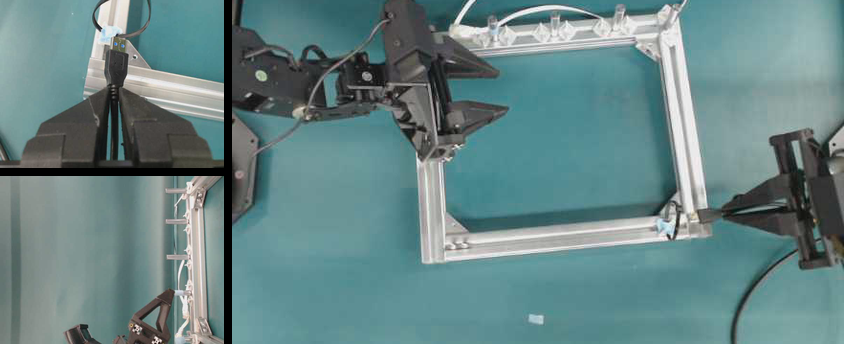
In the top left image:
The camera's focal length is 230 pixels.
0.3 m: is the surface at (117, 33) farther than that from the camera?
no

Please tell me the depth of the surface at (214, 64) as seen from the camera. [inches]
about 10 in

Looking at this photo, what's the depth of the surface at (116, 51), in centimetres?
about 17 cm

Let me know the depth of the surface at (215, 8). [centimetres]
about 30 cm

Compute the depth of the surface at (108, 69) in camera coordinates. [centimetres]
about 16 cm

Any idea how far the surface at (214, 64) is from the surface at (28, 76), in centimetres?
about 21 cm

